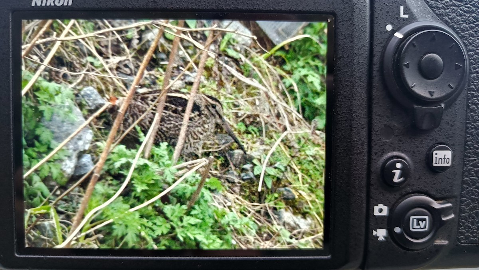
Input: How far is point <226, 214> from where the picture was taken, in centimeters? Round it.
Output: Roughly 8 cm.
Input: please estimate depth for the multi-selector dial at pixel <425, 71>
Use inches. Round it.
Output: Roughly 3 in.
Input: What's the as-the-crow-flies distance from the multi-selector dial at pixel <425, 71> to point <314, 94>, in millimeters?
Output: Roughly 23 mm.
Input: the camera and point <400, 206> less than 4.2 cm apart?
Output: No.
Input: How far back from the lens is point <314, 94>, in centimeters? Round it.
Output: Roughly 8 cm.
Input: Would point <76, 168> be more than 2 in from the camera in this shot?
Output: Yes.
